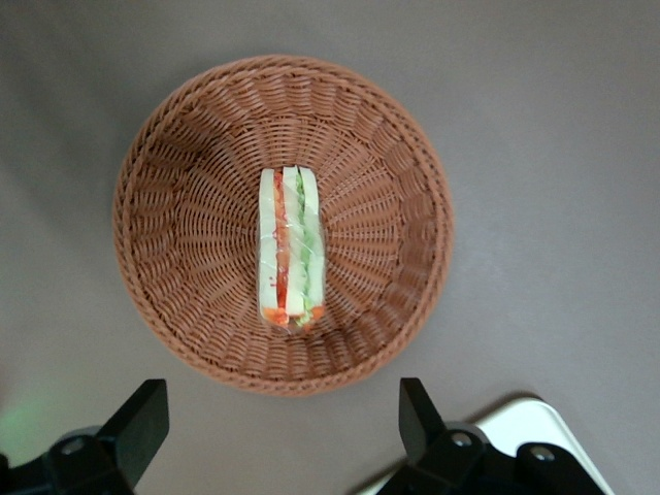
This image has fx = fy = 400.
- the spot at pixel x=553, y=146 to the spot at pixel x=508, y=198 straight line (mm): 61
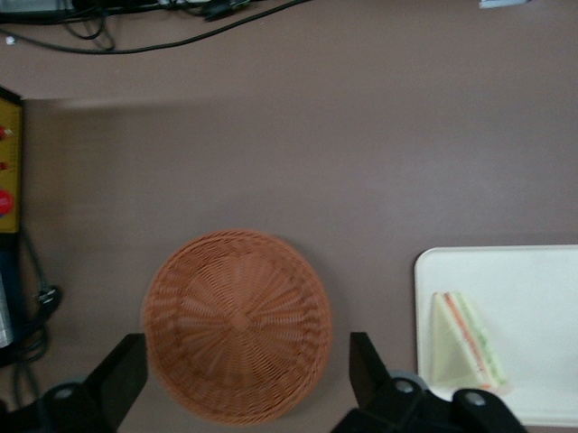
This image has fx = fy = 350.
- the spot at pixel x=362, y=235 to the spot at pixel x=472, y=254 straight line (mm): 173
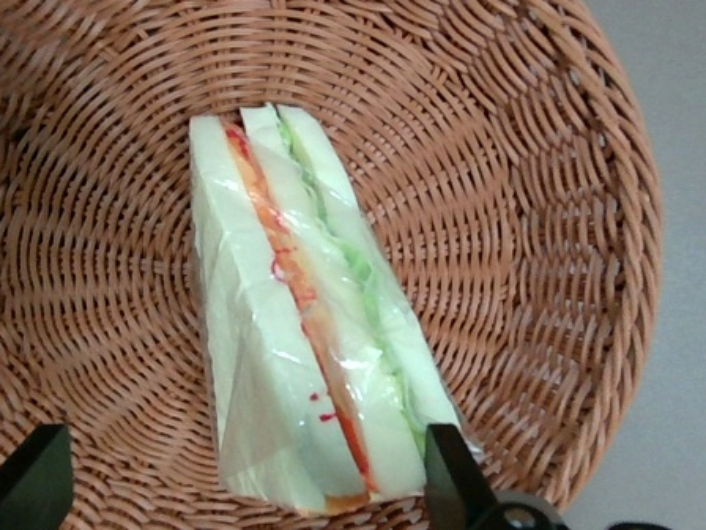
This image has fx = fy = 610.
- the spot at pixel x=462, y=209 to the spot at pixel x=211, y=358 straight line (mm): 125
